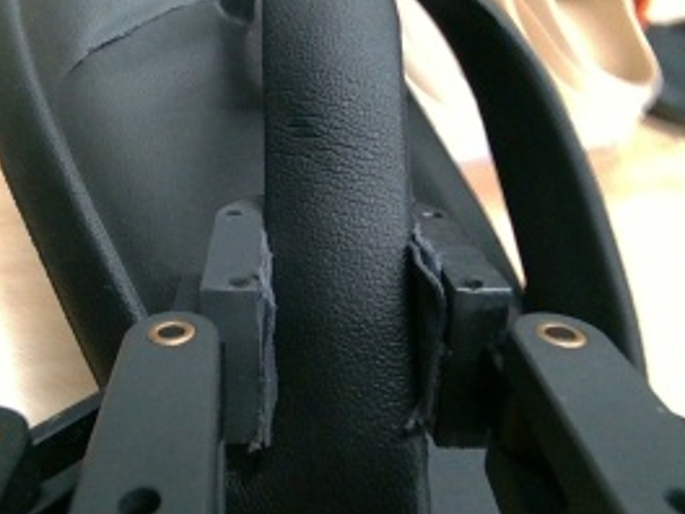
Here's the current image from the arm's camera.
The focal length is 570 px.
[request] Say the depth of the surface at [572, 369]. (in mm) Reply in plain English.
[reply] The surface at [572, 369] has a depth from the camera of 69 millimeters.
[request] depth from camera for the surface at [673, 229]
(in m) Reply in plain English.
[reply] Relative to the camera, the surface at [673, 229] sits at a depth of 0.382 meters.
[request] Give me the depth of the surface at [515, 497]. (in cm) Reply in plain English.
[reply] The range from the camera to the surface at [515, 497] is 7.4 centimeters.
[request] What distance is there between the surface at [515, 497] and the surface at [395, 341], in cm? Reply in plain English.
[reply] distance from the surface at [515, 497] to the surface at [395, 341] is roughly 2.6 centimeters
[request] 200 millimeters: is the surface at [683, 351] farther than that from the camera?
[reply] Yes
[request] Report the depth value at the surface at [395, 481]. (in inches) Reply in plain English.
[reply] From the lens, the surface at [395, 481] is about 3.4 inches away.
